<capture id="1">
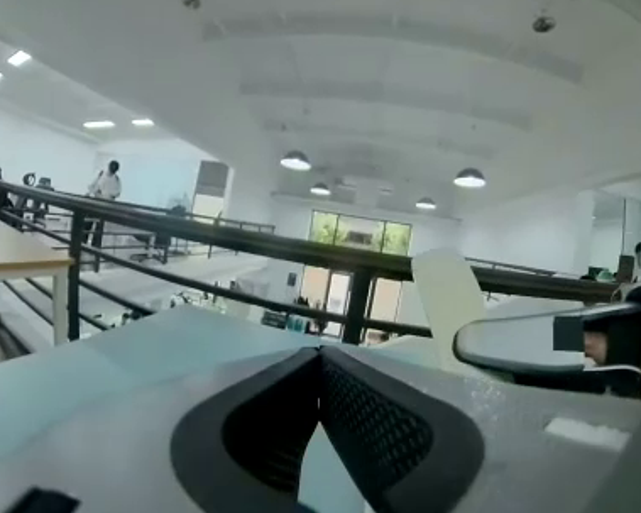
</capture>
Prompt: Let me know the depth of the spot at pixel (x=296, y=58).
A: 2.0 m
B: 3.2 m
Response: B: 3.2 m

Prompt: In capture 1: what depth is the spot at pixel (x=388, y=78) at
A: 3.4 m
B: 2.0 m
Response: A: 3.4 m

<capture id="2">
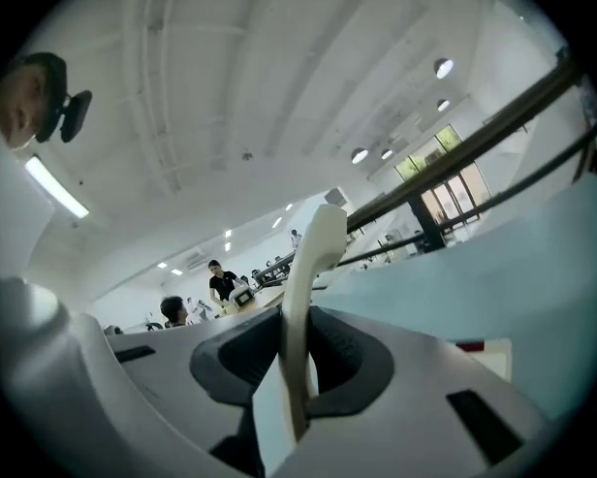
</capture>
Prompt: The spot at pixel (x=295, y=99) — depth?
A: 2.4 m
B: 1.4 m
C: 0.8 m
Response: A: 2.4 m

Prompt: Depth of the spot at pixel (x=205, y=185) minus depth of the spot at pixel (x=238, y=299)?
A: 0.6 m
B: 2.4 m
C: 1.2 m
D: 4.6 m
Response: C: 1.2 m

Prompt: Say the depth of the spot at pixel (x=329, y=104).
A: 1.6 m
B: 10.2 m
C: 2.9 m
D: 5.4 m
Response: C: 2.9 m

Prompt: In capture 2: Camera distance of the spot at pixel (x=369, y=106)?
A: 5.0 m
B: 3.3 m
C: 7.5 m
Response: B: 3.3 m

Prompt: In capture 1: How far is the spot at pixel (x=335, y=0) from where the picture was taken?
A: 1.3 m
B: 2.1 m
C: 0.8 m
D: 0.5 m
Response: B: 2.1 m

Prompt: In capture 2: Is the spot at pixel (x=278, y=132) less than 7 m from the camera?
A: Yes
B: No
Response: A: Yes

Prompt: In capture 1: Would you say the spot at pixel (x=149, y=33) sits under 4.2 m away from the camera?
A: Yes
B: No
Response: A: Yes

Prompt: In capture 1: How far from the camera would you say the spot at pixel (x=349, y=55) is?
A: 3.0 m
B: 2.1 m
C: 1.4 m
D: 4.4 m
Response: A: 3.0 m

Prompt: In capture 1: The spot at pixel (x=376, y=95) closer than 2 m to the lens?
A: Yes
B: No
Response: B: No

